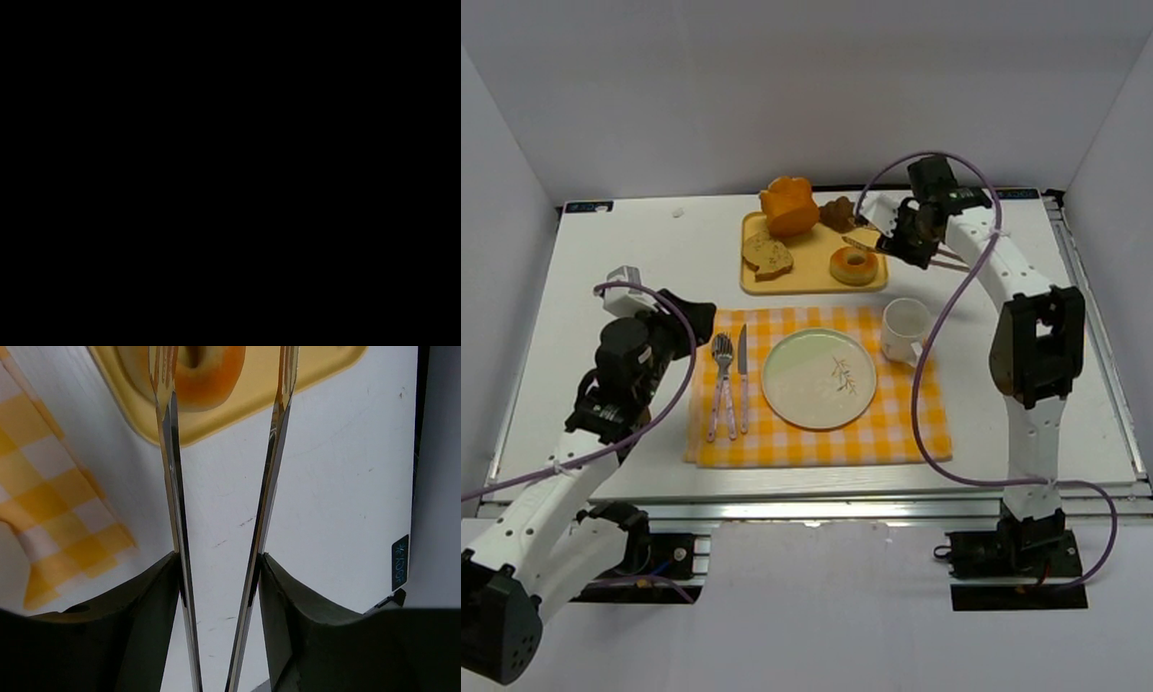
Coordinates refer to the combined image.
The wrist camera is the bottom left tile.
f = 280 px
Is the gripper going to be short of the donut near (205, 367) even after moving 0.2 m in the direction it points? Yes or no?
no
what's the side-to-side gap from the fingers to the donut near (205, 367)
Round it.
left: 0.01 m
